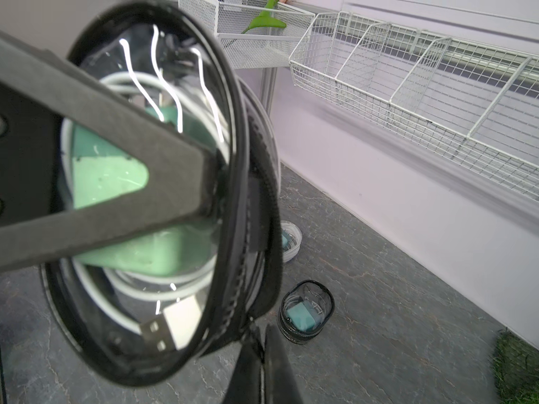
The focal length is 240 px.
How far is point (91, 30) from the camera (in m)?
0.080
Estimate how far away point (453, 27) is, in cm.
40.3
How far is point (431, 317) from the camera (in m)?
0.472
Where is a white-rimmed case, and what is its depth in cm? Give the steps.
Pixel: (291, 239)
Edge pixels: (291, 222), (293, 258)
Apparent span = √((293 - 291)² + (258 - 222)²) = 36 px
Actual span ≈ 7.6 cm
Distance from the camera = focal length × actual span / apparent span = 240 × 7.6 / 36 = 50.7 cm
